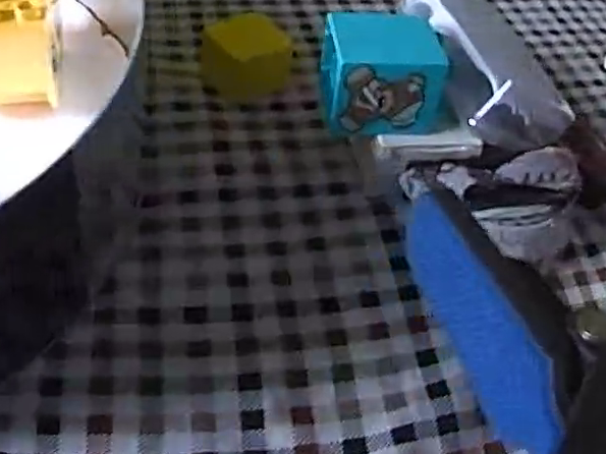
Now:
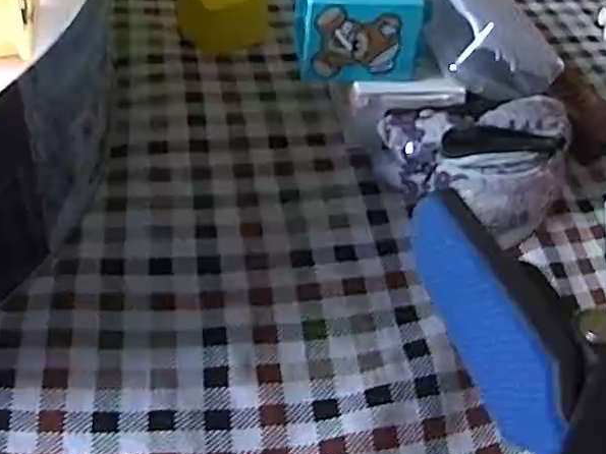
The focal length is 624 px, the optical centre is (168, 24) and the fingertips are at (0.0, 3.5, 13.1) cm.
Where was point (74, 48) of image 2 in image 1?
[121, 107]
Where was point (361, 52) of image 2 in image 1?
[386, 108]
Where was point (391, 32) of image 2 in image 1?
[416, 89]
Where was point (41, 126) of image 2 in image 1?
[88, 186]
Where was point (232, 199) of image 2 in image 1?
[262, 247]
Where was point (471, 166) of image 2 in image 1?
[490, 219]
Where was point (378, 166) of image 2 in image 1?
[399, 215]
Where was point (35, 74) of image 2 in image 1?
[87, 139]
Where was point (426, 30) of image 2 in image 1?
[447, 85]
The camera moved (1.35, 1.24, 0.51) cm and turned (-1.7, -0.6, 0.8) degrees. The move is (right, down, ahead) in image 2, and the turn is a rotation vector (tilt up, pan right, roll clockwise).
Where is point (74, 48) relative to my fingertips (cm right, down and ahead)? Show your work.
Match in image 1: (121, 107)
Lens distortion: small
Corrected for the turn = (121, 107) rotated by (1.7, 0.6, -0.8) degrees = (129, 89)
Parallax in x = 129 − 74 = 55 px
Pixels from centre = 129 − 168 = -39 px
Depth = (focal length × move right − pixels from centre × move ahead) / parallax = (624 × 1.35 − (-39) × 0.51) / 55 = (842.4 − (-19.89)) / 55 = 862.29 / 55 = 15.7 cm
Right of the camera = (x − centre x) × depth / focal length = (74 − 168) × 15.7 / 624 = -2.4 cm
Down from the camera = (y − centre y) × depth / focal length = (48 − 24) × 15.7 / 624 = 0.6 cm
Offset = (right, down, depth) − fingertips = (-2.4, 0.6, 15.7) − (0.0, 3.5, 13.1) = (-2.4, -2.9, 2.6) cm
Between the fingers? no
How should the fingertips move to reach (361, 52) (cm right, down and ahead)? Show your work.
Match in image 1: (386, 108)
Lens distortion: too large to triangulate
Depth by eye ≈ 19.5 cm
Right of the camera ≈ 6.2 cm
Down from the camera ≈ 0.9 cm
Offset = (right, down, depth) − fingertips = (6.2, 0.9, 19.5) − (0.0, 3.5, 13.1) = (6.2, -2.6, 6.4) cm
Between the fingers? no
